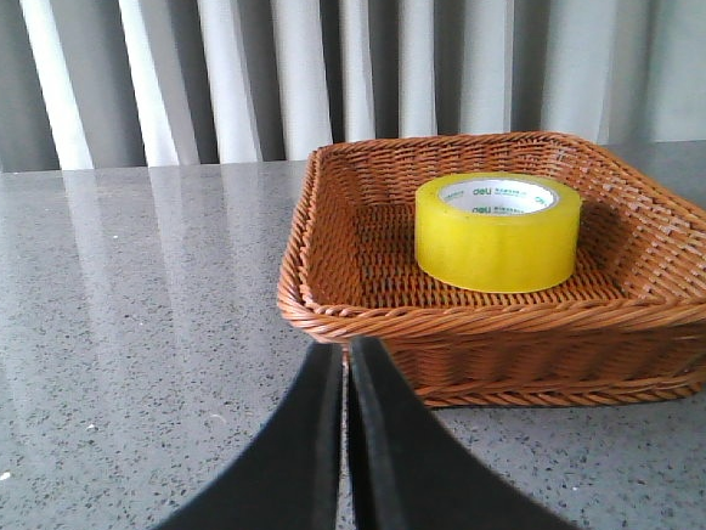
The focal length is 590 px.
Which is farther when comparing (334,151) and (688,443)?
(334,151)

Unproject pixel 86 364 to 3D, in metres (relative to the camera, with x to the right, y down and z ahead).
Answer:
(-0.158, 0.058, 0.361)

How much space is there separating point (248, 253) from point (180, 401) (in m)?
0.19

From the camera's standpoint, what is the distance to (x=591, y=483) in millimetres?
256

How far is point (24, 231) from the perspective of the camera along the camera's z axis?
0.57 m

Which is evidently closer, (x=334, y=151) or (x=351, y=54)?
(x=334, y=151)

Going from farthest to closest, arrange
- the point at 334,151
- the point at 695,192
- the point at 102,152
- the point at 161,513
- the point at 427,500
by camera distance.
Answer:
the point at 102,152 → the point at 695,192 → the point at 334,151 → the point at 161,513 → the point at 427,500

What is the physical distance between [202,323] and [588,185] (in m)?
0.31

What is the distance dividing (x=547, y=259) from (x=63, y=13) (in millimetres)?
629

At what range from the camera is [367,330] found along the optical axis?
0.828 ft

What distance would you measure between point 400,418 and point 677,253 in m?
0.33

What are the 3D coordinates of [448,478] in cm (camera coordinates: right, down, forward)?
(1.1, 2.4, 6.9)

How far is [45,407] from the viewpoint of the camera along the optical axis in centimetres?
32.5

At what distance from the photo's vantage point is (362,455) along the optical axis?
0.09 metres

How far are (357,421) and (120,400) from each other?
0.27 meters

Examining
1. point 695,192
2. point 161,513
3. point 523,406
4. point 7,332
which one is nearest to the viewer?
point 161,513

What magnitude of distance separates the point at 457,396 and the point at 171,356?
0.17 m

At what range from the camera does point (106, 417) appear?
315mm

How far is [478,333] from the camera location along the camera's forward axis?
252 mm

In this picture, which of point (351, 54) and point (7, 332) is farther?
point (351, 54)

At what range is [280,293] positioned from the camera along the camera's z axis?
11.09 inches

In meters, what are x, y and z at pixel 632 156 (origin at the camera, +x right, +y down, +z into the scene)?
(0.338, -0.132, 0.716)

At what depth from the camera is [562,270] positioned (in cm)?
39.7
